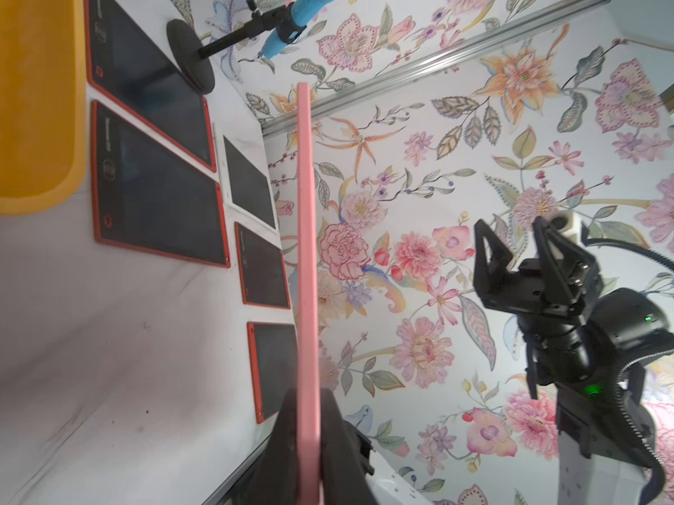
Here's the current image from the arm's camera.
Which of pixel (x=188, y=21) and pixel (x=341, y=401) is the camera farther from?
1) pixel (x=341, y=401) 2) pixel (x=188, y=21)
1)
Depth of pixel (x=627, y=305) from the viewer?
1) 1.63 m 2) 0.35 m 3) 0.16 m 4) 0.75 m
2)
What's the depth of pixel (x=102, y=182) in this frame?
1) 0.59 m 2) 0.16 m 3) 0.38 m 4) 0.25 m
4)
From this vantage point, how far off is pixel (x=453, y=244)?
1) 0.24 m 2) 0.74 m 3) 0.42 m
2)
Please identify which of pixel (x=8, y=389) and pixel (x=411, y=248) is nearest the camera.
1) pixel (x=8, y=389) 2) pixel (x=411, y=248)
1)
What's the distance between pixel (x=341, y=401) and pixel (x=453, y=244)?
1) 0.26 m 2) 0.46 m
2)
